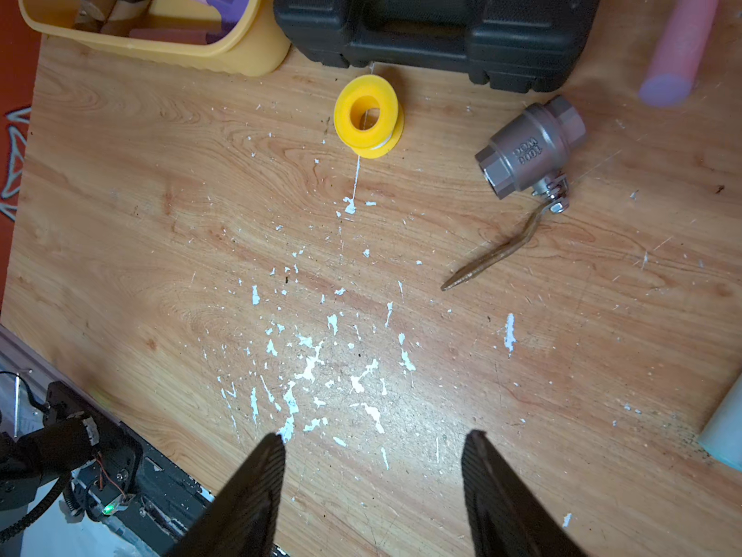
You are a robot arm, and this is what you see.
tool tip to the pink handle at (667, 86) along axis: 154mm.
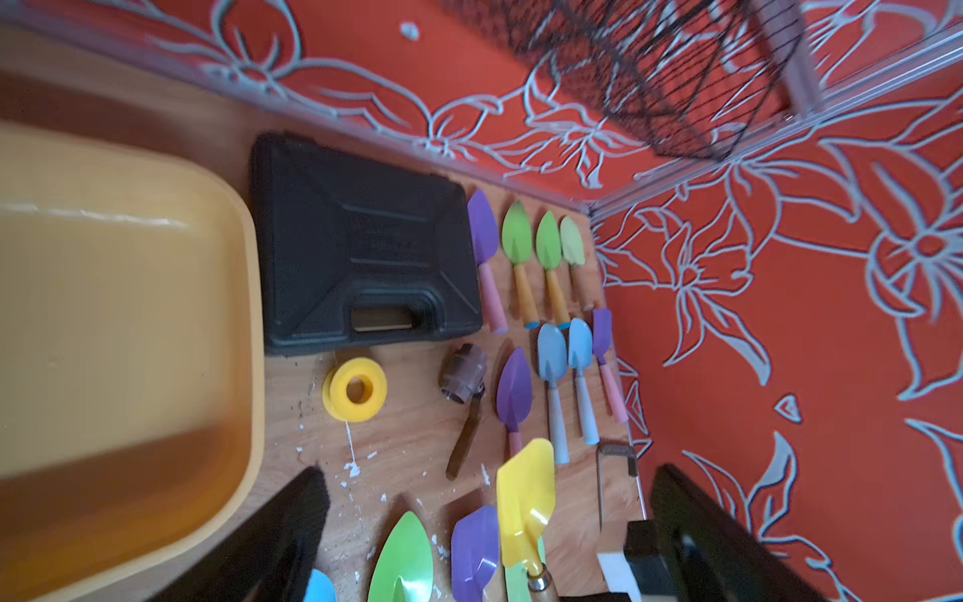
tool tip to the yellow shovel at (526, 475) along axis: 140mm.
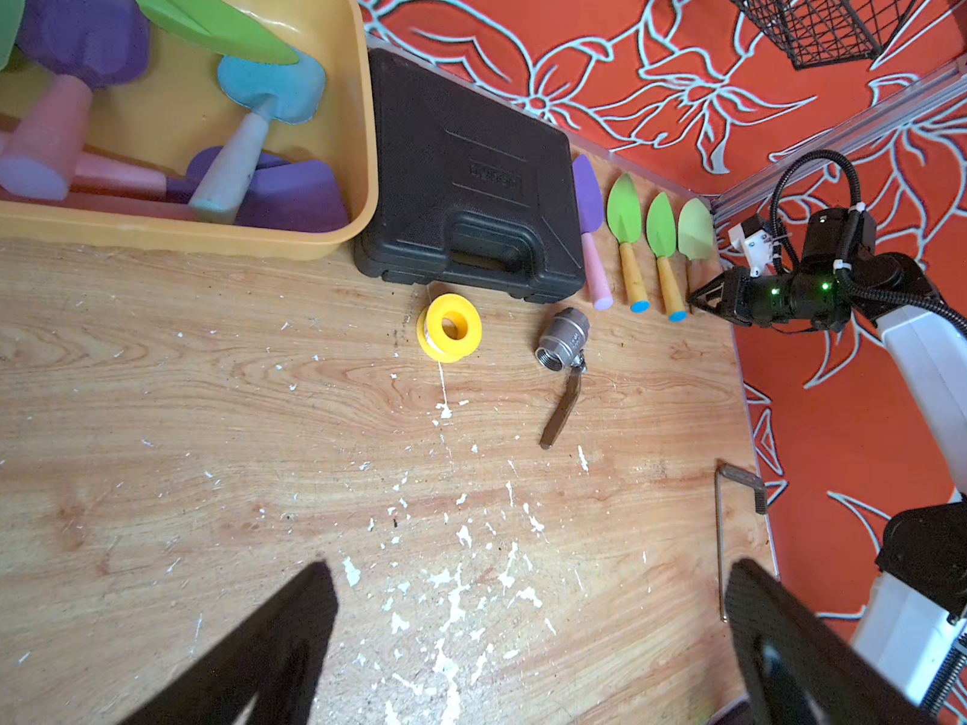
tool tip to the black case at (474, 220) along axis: 325mm.
